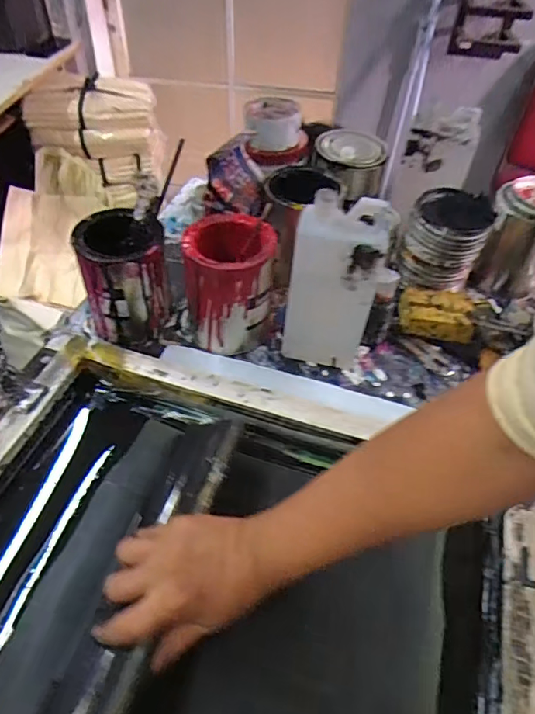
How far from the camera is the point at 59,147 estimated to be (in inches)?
66.46

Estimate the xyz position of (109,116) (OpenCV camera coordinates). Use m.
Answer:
(-0.533, -0.810, 1.679)

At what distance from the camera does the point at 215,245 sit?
0.649 m

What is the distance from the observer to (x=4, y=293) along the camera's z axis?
153.9 cm

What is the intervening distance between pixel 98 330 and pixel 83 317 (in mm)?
34

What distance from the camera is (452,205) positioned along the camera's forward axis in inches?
27.24

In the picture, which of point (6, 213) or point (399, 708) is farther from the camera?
point (6, 213)

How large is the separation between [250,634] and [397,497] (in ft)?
0.656

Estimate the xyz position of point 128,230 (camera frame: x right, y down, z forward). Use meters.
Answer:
(-0.174, -0.158, 0.621)

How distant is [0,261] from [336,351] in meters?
1.379

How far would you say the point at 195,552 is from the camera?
1.305 feet

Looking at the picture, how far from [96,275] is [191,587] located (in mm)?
370

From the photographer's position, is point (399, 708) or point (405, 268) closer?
point (399, 708)

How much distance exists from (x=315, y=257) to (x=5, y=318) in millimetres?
1370

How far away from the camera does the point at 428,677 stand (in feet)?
1.378

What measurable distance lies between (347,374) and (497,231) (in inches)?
12.57

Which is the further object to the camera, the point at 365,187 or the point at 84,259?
the point at 365,187

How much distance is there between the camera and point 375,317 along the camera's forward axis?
631 millimetres

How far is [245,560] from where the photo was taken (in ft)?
1.293

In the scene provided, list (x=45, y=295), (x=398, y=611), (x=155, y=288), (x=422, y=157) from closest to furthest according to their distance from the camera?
(x=398, y=611)
(x=155, y=288)
(x=422, y=157)
(x=45, y=295)

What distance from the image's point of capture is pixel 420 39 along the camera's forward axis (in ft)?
5.306

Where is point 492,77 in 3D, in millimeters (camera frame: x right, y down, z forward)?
(806, -998, 1780)

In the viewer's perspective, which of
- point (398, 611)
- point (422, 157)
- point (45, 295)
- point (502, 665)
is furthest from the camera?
point (45, 295)
